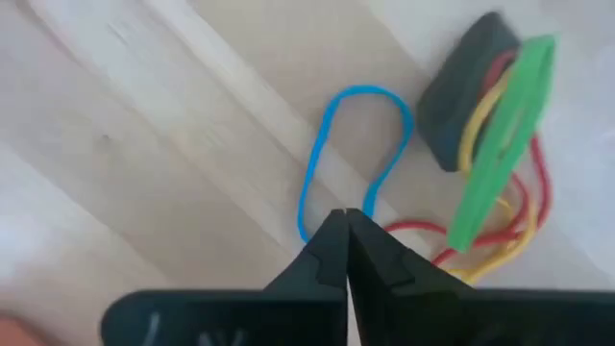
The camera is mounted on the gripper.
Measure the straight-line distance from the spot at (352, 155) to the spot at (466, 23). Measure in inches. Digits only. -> 2.5
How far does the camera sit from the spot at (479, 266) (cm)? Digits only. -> 13.9
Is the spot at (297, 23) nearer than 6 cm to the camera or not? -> no
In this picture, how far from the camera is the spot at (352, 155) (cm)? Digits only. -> 12.7
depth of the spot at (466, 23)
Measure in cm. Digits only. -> 11.5
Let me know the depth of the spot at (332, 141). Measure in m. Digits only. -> 0.126
